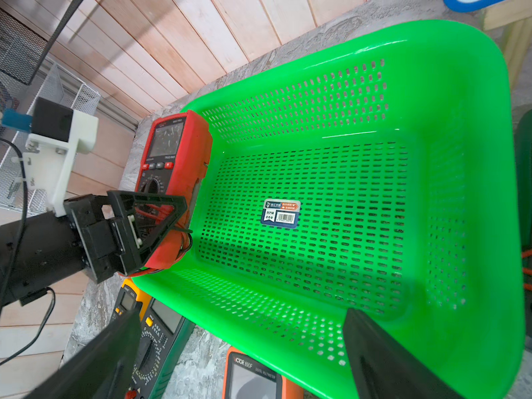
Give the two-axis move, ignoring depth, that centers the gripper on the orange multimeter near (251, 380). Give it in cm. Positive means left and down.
-0.6, 15.7

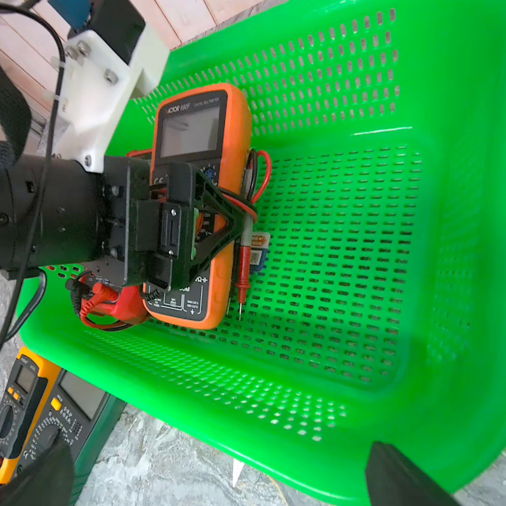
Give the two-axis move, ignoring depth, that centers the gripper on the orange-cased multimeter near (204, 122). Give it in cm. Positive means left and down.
1.6, -8.0

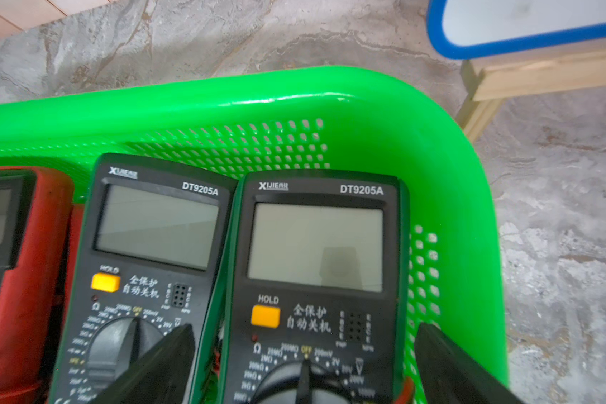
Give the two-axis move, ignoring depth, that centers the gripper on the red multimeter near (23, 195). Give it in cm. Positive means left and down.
18.4, -2.2

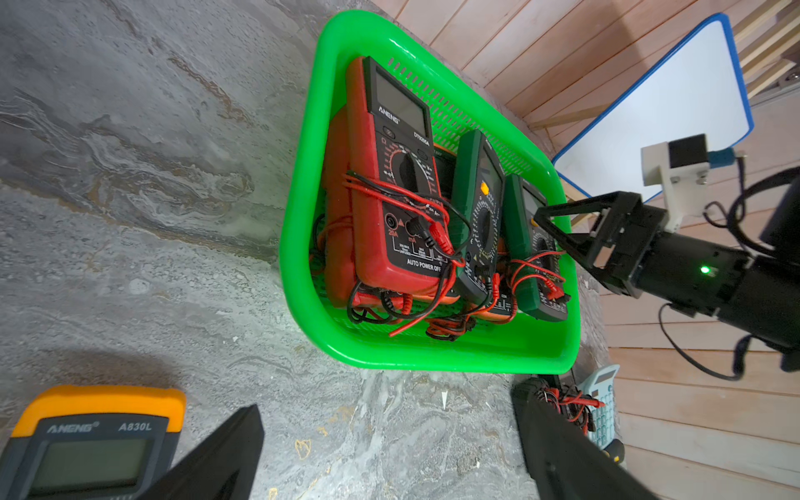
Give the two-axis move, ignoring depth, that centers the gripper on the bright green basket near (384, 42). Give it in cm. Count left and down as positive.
0.7, -13.2

